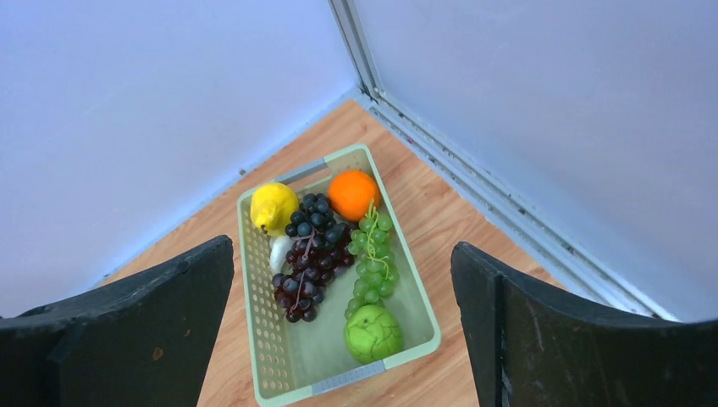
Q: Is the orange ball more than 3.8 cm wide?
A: Yes
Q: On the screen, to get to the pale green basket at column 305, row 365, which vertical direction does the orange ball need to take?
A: Down
